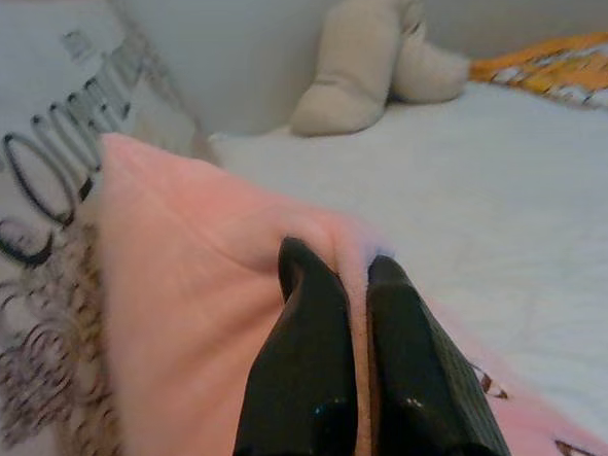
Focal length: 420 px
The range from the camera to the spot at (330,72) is 1040 mm.
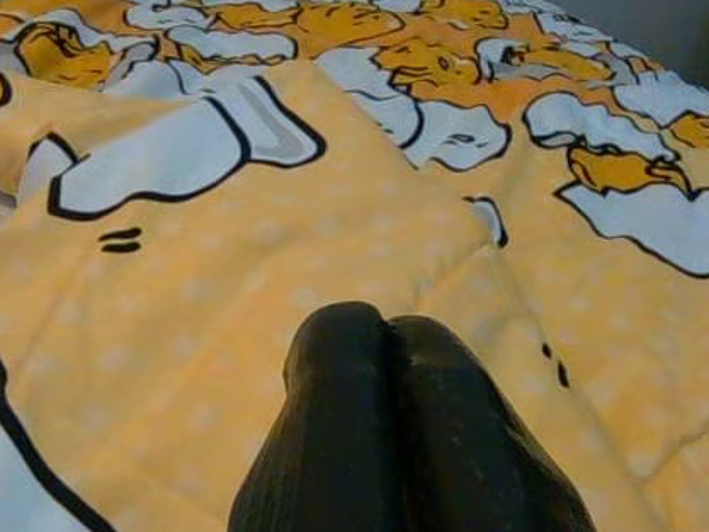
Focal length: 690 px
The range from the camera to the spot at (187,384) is 262 mm.
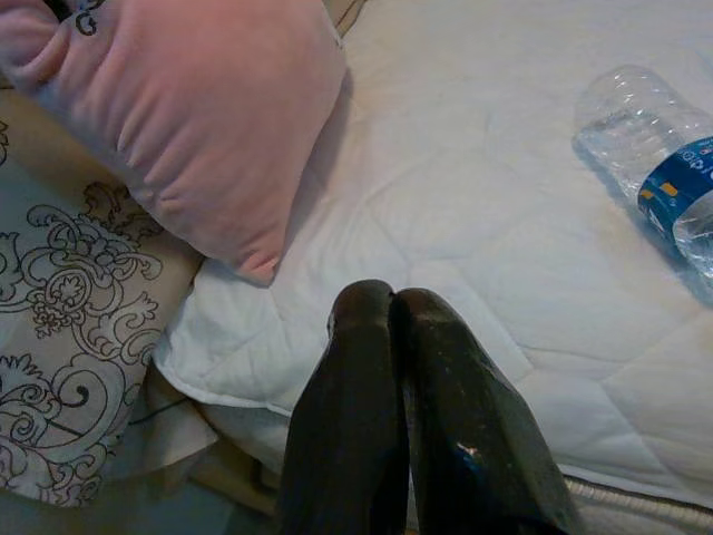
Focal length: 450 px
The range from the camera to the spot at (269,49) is 386 mm.
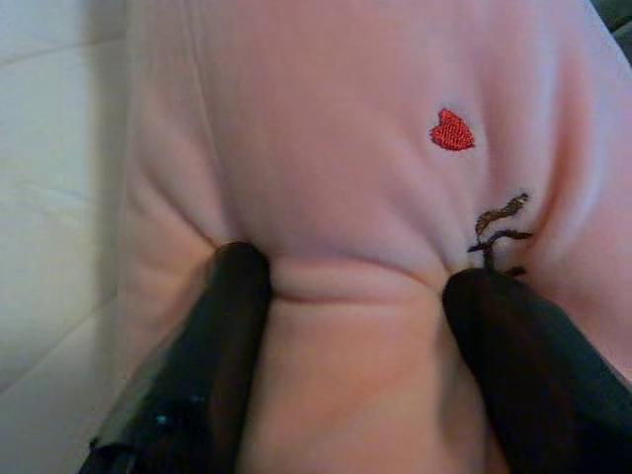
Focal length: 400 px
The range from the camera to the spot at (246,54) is 82 mm.
